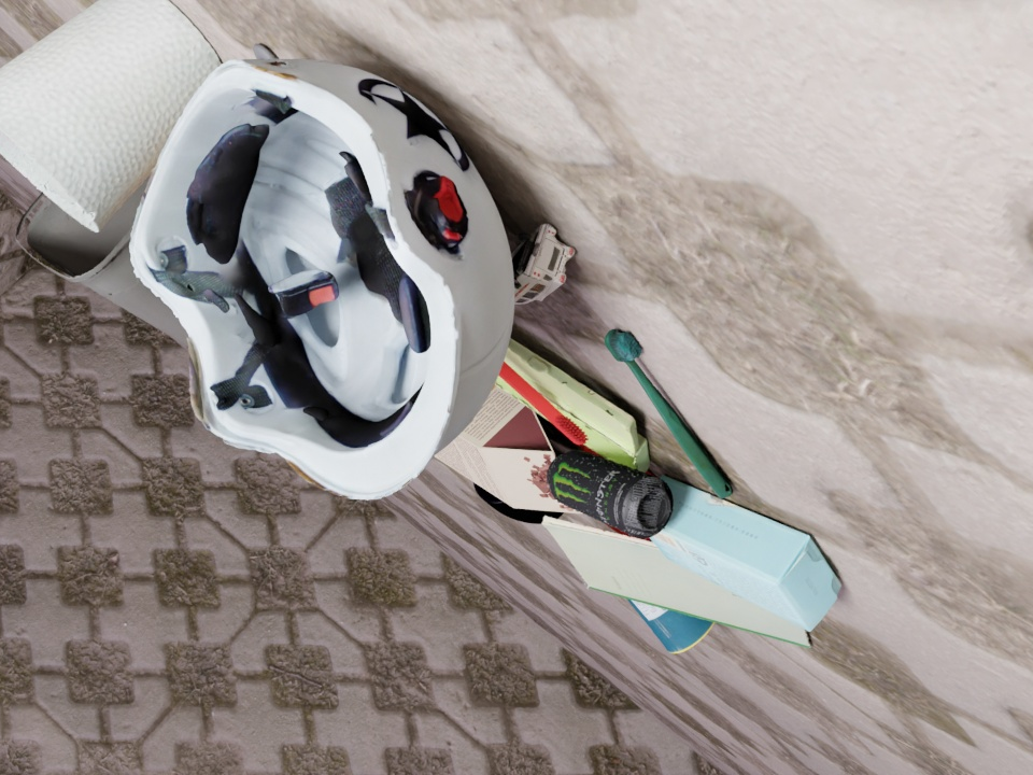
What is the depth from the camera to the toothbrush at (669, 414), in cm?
73.2
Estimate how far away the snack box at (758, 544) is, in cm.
83.4
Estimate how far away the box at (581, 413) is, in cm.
86.1
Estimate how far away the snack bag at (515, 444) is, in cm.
100.6
